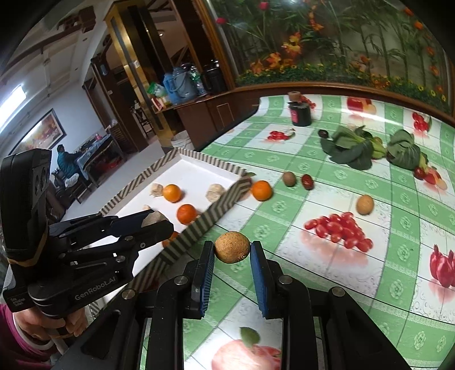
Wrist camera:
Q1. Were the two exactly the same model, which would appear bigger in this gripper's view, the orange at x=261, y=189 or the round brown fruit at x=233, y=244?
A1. The round brown fruit

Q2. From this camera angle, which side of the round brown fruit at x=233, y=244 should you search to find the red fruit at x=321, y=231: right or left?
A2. Right

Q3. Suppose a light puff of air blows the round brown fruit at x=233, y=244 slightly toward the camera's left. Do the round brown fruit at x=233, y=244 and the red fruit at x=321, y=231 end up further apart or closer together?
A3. Further apart

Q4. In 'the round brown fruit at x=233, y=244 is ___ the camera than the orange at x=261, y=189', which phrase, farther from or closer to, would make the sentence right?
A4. Closer to

